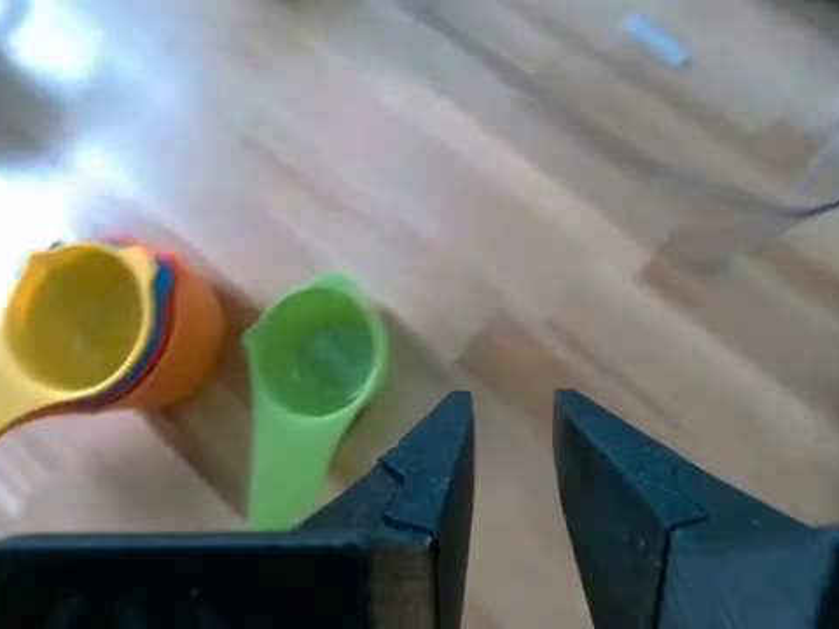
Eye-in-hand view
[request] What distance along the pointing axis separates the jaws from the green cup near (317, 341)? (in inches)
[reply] about 7.1in
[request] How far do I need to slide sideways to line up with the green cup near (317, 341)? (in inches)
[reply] left: 3.5in
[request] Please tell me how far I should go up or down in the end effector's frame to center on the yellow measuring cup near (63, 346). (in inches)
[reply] down: 2.2in
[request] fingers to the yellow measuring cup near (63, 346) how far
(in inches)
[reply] about 10.5in
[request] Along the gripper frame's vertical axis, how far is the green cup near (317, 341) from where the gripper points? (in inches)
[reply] down: 2.5in
